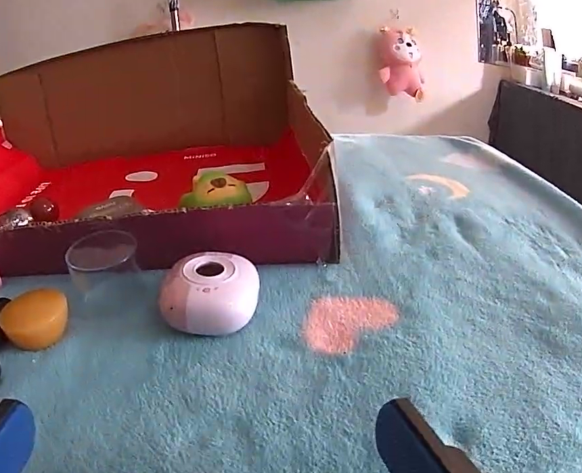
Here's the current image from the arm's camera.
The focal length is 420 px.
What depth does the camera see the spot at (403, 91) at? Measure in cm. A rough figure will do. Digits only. 135
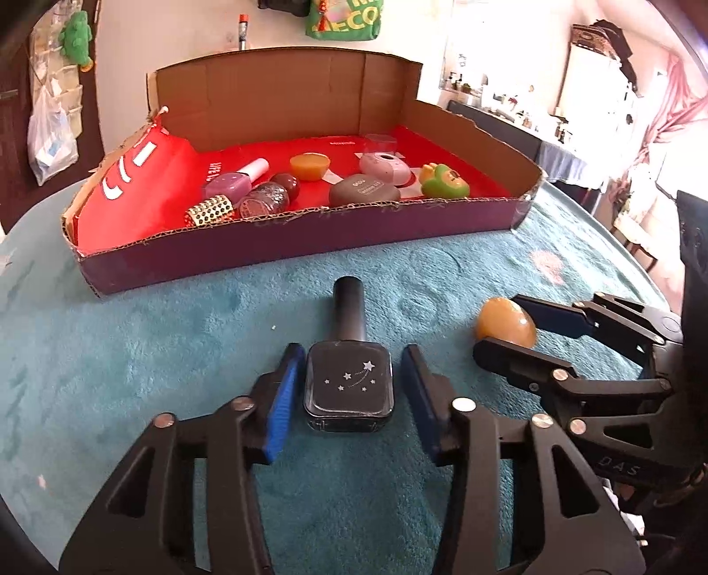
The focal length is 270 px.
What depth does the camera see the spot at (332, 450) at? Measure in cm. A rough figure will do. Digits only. 9
